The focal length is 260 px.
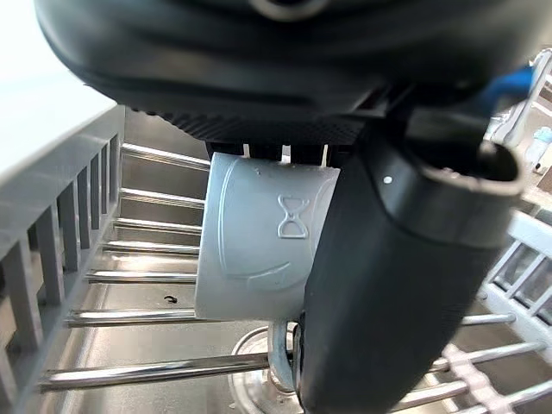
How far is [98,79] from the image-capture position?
1.91 inches

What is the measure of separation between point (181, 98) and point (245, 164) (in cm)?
3.6

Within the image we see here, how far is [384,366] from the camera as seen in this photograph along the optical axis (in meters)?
0.065

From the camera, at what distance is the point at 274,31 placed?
43 mm

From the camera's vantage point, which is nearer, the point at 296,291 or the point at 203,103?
the point at 203,103

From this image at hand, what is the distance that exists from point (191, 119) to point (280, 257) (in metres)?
0.049

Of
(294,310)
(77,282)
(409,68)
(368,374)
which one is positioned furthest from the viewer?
(77,282)

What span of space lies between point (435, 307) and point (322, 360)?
0.033 m

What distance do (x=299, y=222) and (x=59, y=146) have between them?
124 mm

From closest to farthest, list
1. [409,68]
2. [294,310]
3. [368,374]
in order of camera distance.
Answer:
[409,68] → [368,374] → [294,310]

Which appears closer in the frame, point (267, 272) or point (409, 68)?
point (409, 68)

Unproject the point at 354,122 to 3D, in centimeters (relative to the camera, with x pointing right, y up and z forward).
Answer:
(1.5, 2.3, 6.1)

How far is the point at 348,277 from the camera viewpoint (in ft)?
0.202

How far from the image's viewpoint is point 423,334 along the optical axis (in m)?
0.059

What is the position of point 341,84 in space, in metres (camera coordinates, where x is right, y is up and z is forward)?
(0.010, 0.025, 0.049)

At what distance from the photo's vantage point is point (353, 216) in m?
0.059

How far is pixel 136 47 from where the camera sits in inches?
1.72

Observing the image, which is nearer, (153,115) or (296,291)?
(153,115)

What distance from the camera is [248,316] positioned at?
9.1 centimetres

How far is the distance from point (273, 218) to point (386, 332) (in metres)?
0.046

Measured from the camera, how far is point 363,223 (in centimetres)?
5.6

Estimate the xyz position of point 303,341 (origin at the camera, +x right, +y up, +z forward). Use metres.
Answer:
(0.004, -0.038, 0.081)

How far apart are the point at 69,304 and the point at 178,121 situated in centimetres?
14.8
